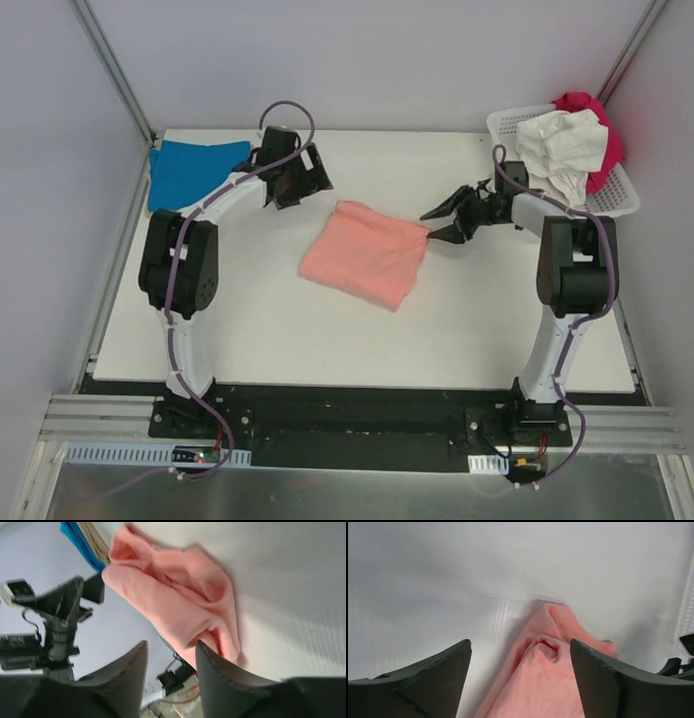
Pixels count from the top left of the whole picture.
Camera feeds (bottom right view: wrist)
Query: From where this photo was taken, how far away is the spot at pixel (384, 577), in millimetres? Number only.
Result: 161
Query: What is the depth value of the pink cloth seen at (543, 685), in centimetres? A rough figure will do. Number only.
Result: 28
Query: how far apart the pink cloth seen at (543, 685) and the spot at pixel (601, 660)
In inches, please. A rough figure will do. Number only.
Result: 8
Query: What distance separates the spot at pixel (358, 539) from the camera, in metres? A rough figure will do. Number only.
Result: 0.15
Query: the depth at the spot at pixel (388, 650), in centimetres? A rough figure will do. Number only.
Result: 17
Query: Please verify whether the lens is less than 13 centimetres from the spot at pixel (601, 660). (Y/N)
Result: Y
